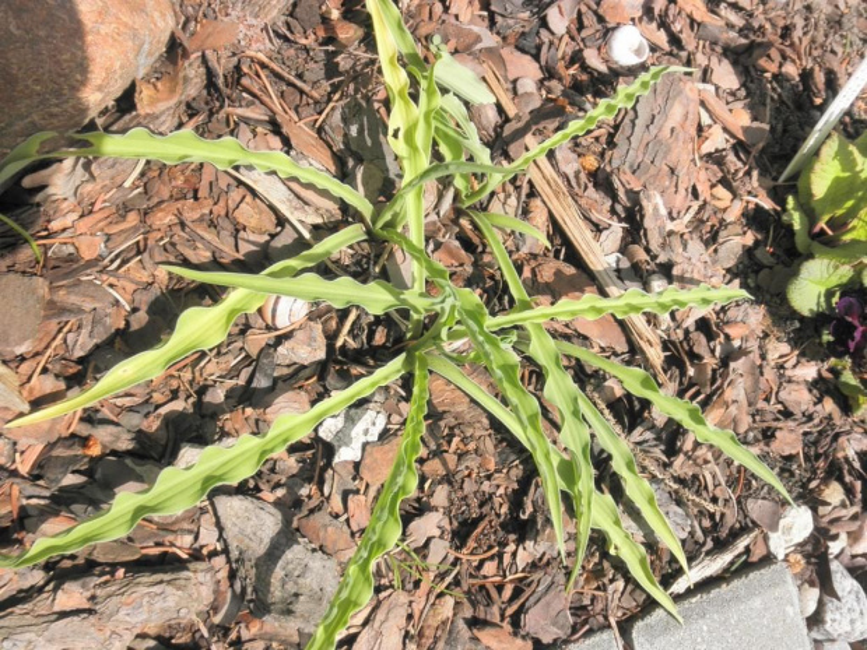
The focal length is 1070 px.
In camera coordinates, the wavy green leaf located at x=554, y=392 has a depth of 0.64 m.
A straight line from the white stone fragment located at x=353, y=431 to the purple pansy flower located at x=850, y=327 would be 0.38 m long.
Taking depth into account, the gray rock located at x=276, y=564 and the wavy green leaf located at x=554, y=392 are 0.20 m apart.
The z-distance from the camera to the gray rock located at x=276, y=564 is 0.64 m.
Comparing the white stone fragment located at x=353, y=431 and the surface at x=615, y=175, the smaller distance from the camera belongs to the white stone fragment located at x=353, y=431.
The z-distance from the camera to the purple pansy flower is 0.78 m.
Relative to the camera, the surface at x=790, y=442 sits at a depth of 0.78 m.
